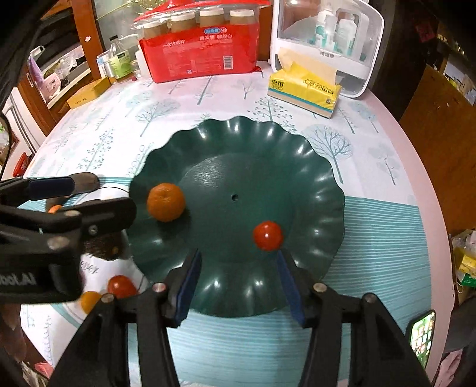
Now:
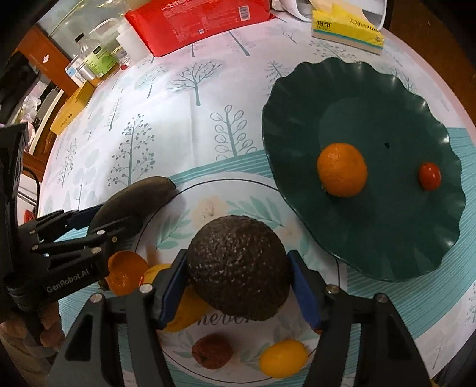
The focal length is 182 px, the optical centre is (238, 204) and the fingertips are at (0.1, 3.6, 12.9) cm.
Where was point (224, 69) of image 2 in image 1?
[173, 112]
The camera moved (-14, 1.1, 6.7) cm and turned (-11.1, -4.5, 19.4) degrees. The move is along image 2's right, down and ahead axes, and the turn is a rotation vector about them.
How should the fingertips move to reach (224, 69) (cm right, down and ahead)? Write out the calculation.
Match in image 1: (173, 112)
Lens distortion: too large to triangulate
Estimated depth: about 20.5 cm
Right of the camera: about -2.0 cm
Down from the camera: about -19.1 cm
From the fingertips = (right, down, depth) - fingertips = (-2.0, -19.1, 20.5) - (0.1, 3.6, 12.9) = (-2.1, -22.7, 7.6) cm
Between the fingers? no
